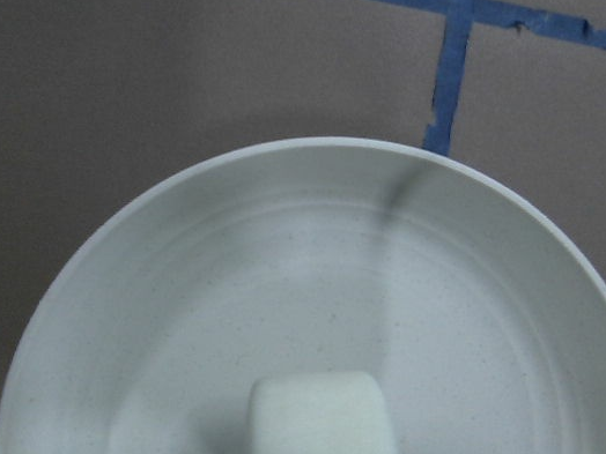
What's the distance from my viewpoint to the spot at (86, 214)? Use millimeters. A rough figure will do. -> Approx. 189 millimeters
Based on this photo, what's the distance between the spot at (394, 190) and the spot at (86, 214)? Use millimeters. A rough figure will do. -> Approx. 109 millimeters
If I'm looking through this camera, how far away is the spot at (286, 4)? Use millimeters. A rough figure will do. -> Approx. 199 millimeters
